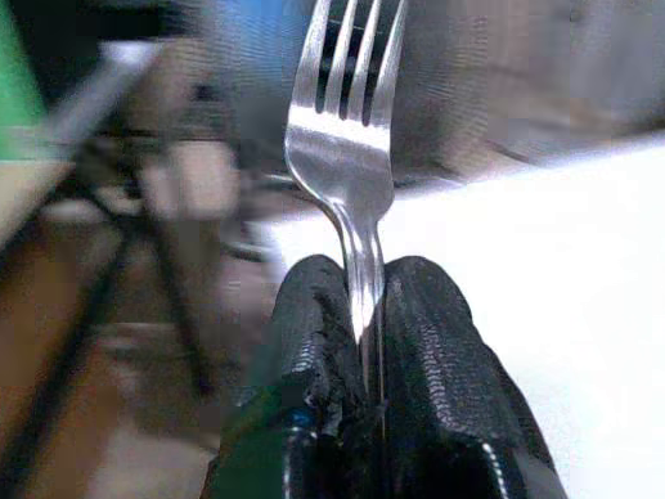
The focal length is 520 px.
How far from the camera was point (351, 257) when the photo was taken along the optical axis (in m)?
0.10

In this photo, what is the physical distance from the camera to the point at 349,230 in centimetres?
10.3

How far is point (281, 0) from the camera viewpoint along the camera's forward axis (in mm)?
614

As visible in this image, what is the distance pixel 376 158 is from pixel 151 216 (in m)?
0.72

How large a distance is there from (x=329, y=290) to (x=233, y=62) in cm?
65.3

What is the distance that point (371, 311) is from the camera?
3.47 inches

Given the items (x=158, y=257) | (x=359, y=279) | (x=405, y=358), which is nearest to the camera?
(x=405, y=358)

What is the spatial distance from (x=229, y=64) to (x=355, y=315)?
65.7 cm

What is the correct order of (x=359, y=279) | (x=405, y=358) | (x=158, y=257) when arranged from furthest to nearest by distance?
(x=158, y=257)
(x=359, y=279)
(x=405, y=358)

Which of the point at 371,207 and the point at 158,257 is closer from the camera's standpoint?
the point at 371,207

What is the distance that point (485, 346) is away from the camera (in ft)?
0.24

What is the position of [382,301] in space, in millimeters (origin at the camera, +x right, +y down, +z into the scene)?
(8, 9, 89)

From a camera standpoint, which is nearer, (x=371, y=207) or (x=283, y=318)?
(x=283, y=318)

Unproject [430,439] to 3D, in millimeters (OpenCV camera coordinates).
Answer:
(11, 21, 60)

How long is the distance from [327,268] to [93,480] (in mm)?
937

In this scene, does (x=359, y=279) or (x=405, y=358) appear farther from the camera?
(x=359, y=279)

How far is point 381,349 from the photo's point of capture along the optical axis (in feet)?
0.27

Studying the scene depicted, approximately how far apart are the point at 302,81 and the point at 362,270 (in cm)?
5.0

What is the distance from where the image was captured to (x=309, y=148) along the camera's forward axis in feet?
0.38

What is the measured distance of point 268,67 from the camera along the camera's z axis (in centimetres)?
66.5

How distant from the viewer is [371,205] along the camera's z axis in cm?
10.9

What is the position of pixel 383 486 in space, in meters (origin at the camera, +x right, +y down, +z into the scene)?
(0.007, 0.031, 0.068)
